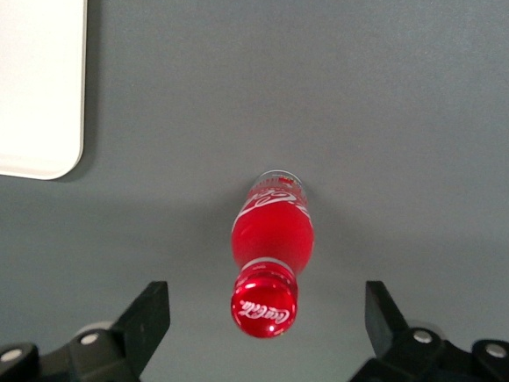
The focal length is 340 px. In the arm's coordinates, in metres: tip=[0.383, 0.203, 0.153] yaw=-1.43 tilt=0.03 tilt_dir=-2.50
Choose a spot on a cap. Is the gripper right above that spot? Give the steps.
Cap: pixel (266, 290)
Where the gripper would land: (263, 287)
Gap right in the image ~ 0.002 m
Gap up in the image ~ 0.006 m
Image right, in the arm's axes = (cos(yaw), sin(yaw)) = (cos(-1.43), sin(-1.43)) = (0.140, -0.990)
Image up, in the arm's axes = (-sin(yaw), cos(yaw)) = (0.990, 0.140)
Move = gap right * image right + gap up * image up = 0.002 * (0.140, -0.990) + 0.006 * (0.990, 0.140) = (0.006, -0.001) m
Target = tip + move = (0.383, 0.203) + (0.006, -0.001) = (0.389, 0.202) m
Length of the move = sqrt(0.006**2 + (-0.001)**2) = 0.006 m
Lined up (within 0.02 m)? 0.006 < 0.02, so yes
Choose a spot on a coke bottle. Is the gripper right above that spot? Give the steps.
Coke bottle: pixel (272, 228)
Where the gripper would land: (263, 287)
Gap right in the image ~ 0.003 m
Gap up in the image ~ 0.016 m
Image right, in the arm's axes = (cos(yaw), sin(yaw)) = (cos(-1.43), sin(-1.43)) = (0.140, -0.990)
Image up, in the arm's axes = (-sin(yaw), cos(yaw)) = (0.990, 0.140)
Move = gap right * image right + gap up * image up = 0.003 * (0.140, -0.990) + 0.016 * (0.990, 0.140) = (0.016, -0.001) m
Target = tip + move = (0.383, 0.203) + (0.016, -0.001) = (0.399, 0.202) m
Length of the move = sqrt(0.016**2 + (-0.001)**2) = 0.016 m
Lined up (within 0.02 m)? 0.016 < 0.02, so yes
